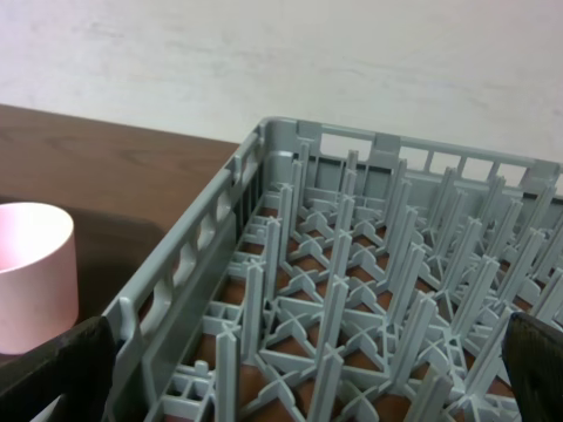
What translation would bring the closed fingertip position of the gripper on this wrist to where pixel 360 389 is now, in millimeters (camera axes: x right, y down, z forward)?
(48, 90, 167)

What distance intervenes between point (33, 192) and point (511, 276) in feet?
1.687

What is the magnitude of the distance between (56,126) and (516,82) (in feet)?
2.296

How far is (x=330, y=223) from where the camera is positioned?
43.1 cm

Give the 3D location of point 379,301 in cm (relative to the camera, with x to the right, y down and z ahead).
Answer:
(8.7, 8.0, 33.2)

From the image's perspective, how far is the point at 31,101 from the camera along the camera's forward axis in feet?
2.240

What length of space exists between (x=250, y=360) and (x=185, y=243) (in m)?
0.096

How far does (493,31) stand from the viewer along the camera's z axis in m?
0.485

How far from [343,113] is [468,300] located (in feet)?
1.233

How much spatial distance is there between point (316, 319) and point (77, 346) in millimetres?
243

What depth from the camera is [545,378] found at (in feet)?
0.233

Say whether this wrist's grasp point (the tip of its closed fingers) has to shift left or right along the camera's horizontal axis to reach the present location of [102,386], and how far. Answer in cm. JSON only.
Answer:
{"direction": "left", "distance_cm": 4.7}

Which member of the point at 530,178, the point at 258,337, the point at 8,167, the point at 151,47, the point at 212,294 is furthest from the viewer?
the point at 151,47

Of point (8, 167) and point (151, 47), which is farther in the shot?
point (151, 47)

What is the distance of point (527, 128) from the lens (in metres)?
0.533

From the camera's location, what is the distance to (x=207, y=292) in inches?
11.93

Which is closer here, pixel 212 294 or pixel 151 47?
pixel 212 294

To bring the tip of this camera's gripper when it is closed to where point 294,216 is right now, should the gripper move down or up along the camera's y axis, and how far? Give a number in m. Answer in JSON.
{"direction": "up", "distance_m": 0.029}

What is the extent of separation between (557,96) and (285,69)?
39.2cm

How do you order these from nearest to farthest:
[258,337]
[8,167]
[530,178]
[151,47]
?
[258,337] → [530,178] → [8,167] → [151,47]

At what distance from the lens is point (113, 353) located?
9.2 centimetres

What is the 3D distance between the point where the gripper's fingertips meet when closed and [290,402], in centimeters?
16.9

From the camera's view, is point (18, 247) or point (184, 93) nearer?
point (18, 247)

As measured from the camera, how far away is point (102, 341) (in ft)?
0.290

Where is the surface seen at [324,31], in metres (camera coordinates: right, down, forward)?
(0.061, -0.253, 0.529)

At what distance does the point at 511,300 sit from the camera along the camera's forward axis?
0.329 metres

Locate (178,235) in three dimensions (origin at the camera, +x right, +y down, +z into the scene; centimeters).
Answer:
(-6.4, 1.5, 24.4)
